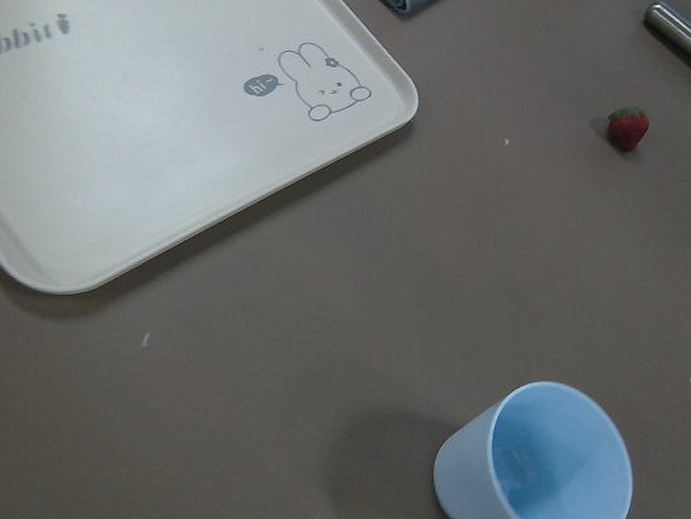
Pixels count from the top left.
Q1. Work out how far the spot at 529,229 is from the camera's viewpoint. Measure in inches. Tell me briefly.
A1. Relative to the camera, the spot at 529,229 sits at a depth of 17.4 inches.

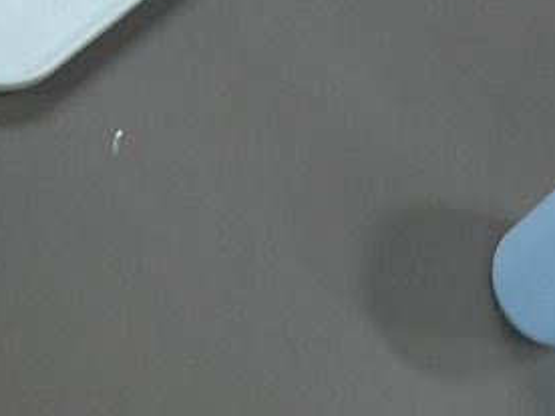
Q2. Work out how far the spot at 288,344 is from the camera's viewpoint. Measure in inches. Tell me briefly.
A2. Relative to the camera, the spot at 288,344 sits at a depth of 14.7 inches.

